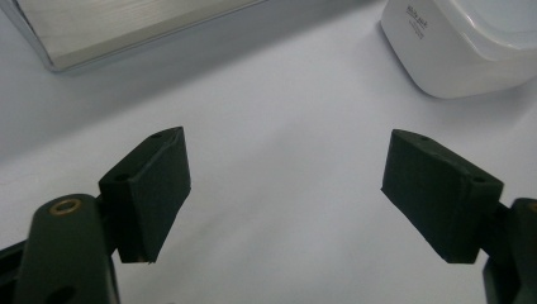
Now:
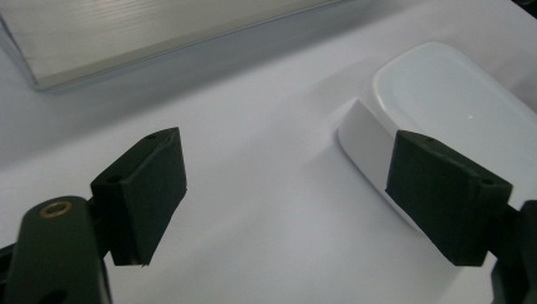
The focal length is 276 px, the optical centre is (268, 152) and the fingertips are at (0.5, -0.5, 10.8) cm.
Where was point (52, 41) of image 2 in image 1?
[66, 18]
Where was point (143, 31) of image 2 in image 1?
[160, 4]
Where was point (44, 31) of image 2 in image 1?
[57, 7]
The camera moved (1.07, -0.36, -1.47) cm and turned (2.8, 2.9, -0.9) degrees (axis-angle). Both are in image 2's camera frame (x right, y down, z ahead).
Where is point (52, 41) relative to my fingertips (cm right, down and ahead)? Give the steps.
Same point in image 1: (66, 18)
Lens distortion: small
With the camera's turn undone = (66, 18) rotated by (-2.8, -2.9, 0.9) degrees = (51, 26)
Shift in y = 26 - 41 = -15 px
Pixels from centre = 26 - 152 = -126 px
Depth = (focal length * move down - pixels from centre * move ahead) / shift = (276 * (-0.36) - (-126) * (-1.47)) / (-15) = (-99.36 - 185.22) / (-15) = -284.58 / (-15) = 19.0 cm
Right of the camera ≈ -15.1 cm
Down from the camera ≈ -7.7 cm
Offset = (right, down, depth) - fingertips = (-15.1, -7.7, 19.0) - (0.5, -0.5, 10.8) = (-15.6, -7.2, 8.2) cm
Would closing now pinch that exact spot? no
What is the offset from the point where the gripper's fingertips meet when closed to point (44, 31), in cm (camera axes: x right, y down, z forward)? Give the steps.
Same point in image 1: (57, 7)
Lens distortion: small
With the camera's turn undone = (57, 7) rotated by (-2.8, -2.9, 0.9) degrees = (42, 15)
Shift in y = 15 - 31 = -16 px
Pixels from centre = 15 - 152 = -137 px
Depth = (focal length * move down - pixels from centre * move ahead) / shift = (276 * (-0.36) - (-137) * (-1.47)) / (-16) = (-99.36 - 201.39) / (-16) = -300.75 / (-16) = 18.8 cm
Right of the camera ≈ -15.4 cm
Down from the camera ≈ -8.4 cm
Offset = (right, down, depth) - fingertips = (-15.4, -8.4, 18.8) - (0.5, -0.5, 10.8) = (-15.9, -7.9, 8.0) cm
Would closing now pinch that exact spot? no
